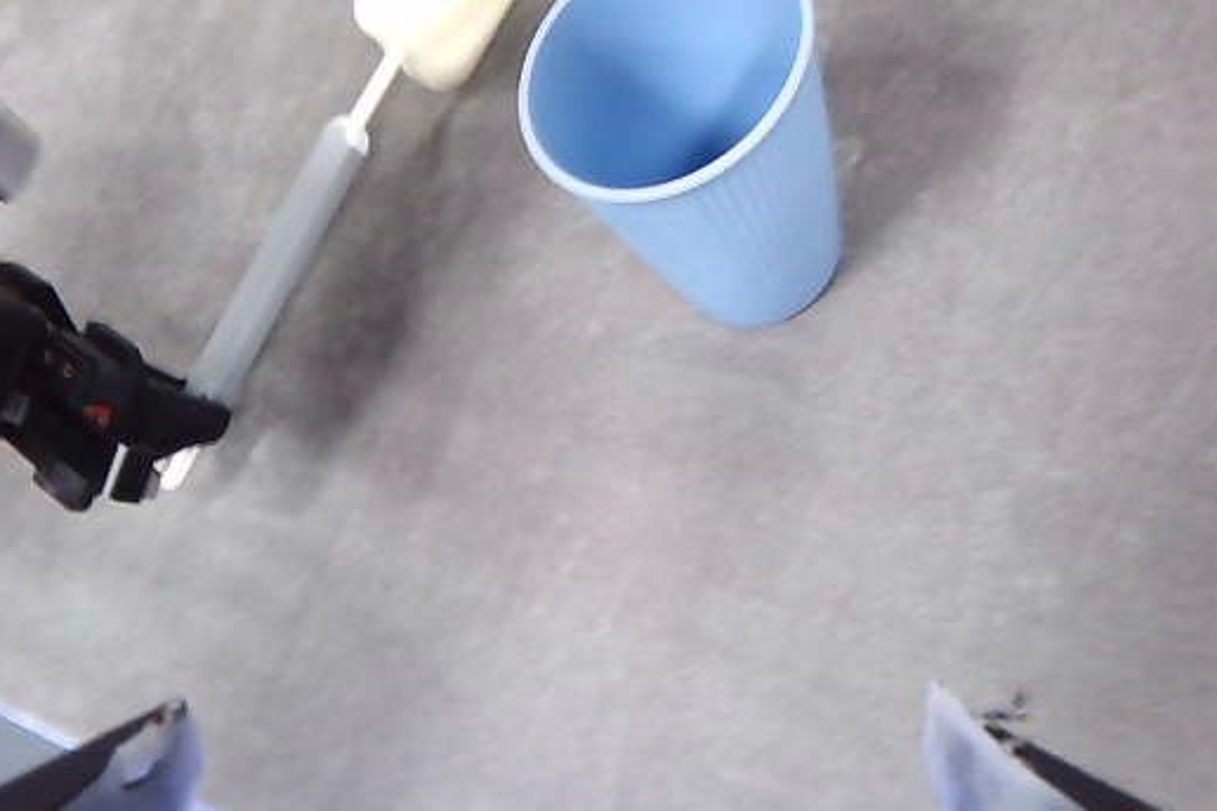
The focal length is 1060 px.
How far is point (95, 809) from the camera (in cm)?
10.2
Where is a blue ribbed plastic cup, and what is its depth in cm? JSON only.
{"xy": [673, 102], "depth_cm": 34.4}
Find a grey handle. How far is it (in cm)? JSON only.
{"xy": [284, 258], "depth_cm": 46.9}
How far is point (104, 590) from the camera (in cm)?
46.4
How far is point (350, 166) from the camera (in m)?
0.472
